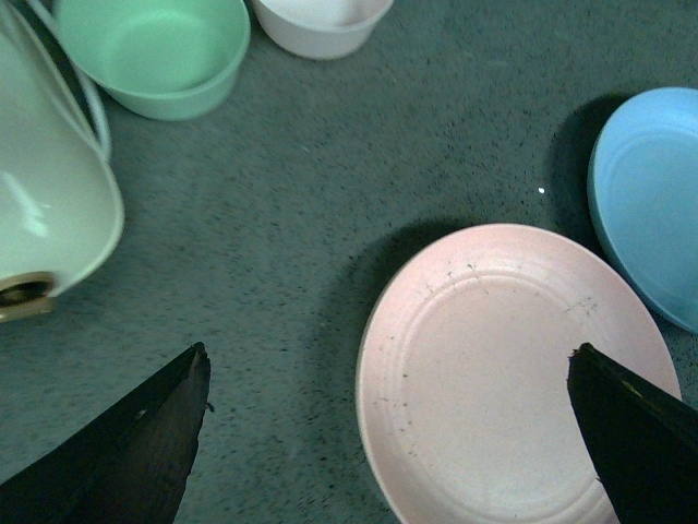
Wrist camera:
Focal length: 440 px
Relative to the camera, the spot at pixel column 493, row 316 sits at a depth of 0.310 metres.
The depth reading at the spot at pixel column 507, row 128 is 0.367 metres.
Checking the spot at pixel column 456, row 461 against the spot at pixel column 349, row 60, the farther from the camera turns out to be the spot at pixel column 349, row 60.
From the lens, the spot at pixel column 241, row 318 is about 0.287 metres away.
